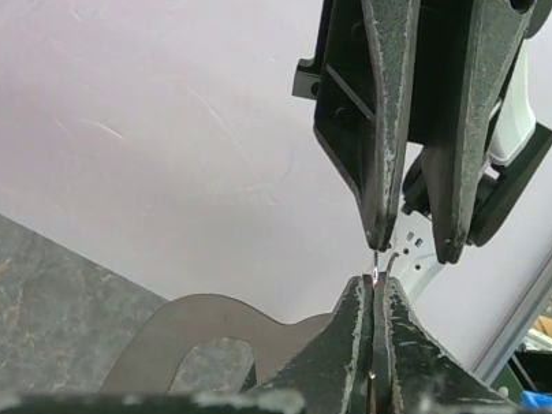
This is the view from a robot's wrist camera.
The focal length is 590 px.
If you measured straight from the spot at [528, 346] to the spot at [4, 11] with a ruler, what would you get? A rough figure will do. 109 cm
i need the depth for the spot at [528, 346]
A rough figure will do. 116 cm
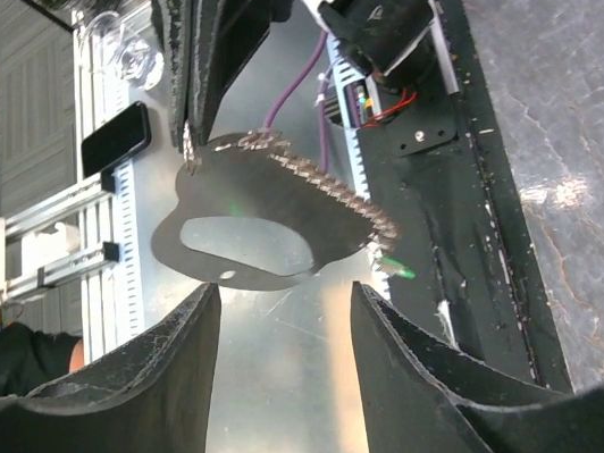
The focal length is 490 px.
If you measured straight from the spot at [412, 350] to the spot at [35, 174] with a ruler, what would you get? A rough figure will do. 254 cm
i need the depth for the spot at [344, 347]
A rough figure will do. 52 cm
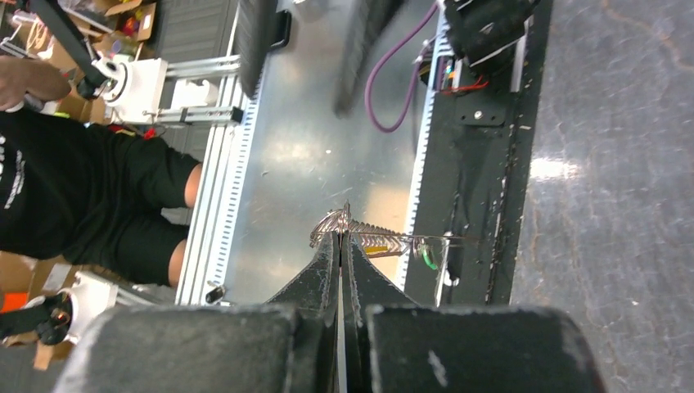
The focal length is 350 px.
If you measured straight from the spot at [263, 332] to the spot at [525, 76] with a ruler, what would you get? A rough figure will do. 55 cm
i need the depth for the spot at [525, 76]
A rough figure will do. 48 cm
